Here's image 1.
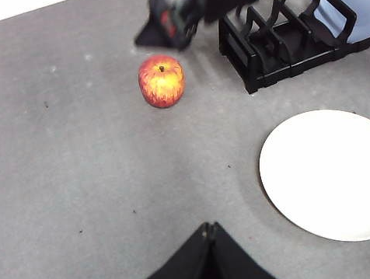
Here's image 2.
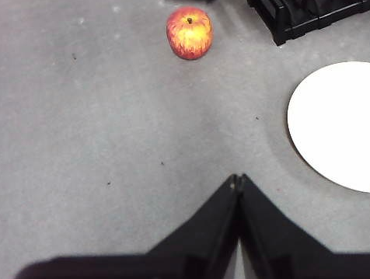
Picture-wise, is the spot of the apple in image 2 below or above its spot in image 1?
above
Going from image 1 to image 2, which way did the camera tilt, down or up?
down
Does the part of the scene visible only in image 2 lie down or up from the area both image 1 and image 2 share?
down
